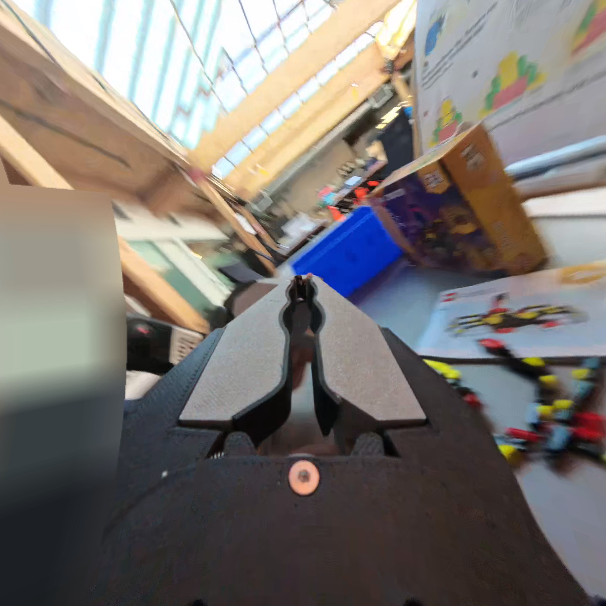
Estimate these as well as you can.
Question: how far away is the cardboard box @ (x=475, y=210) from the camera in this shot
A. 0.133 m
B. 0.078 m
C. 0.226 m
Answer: C. 0.226 m

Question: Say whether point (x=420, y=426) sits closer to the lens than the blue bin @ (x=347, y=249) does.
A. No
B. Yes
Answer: B. Yes

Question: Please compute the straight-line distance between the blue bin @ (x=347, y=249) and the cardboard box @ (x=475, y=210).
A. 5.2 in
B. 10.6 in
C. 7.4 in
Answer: B. 10.6 in

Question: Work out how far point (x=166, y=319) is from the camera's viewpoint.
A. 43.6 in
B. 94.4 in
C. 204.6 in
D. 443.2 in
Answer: A. 43.6 in

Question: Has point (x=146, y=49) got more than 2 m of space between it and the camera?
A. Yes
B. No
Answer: A. Yes

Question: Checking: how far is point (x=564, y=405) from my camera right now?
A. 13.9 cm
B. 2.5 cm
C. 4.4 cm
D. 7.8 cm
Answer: A. 13.9 cm

